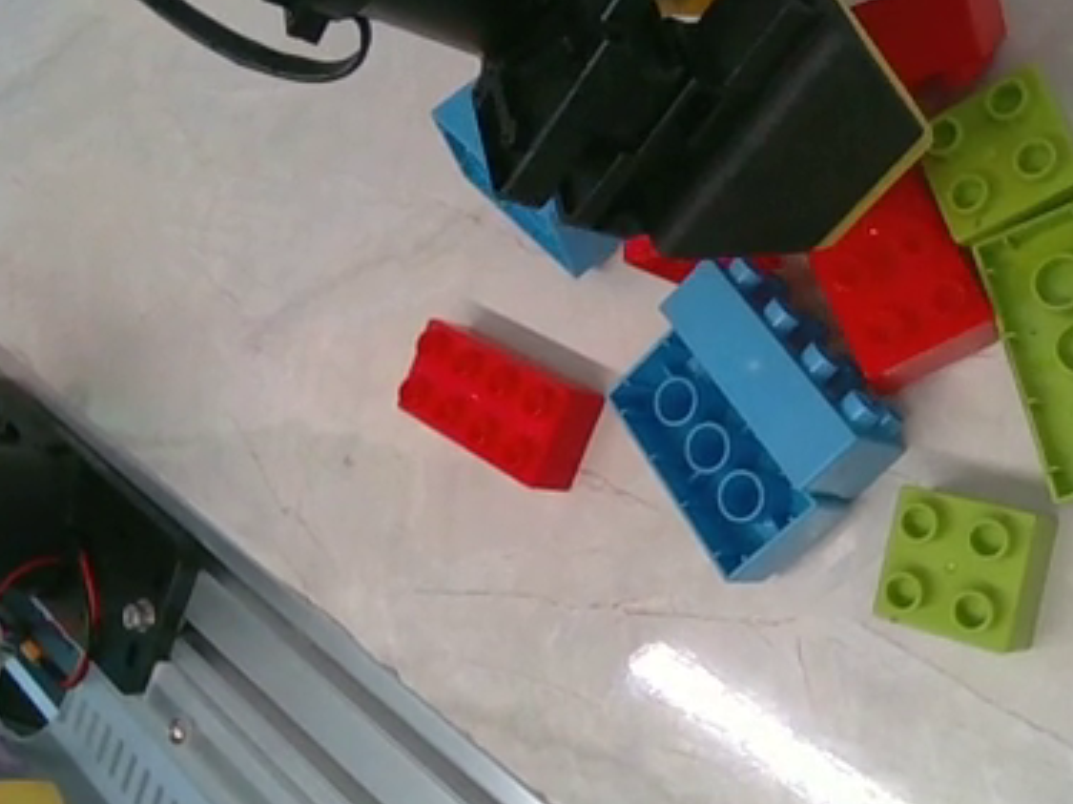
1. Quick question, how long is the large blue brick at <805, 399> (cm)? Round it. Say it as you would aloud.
seven centimetres
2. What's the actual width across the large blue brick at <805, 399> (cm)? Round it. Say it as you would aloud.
three centimetres
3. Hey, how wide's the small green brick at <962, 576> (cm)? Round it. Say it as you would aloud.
three centimetres
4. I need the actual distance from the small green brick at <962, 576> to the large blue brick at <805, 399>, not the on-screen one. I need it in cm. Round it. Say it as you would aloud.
five centimetres
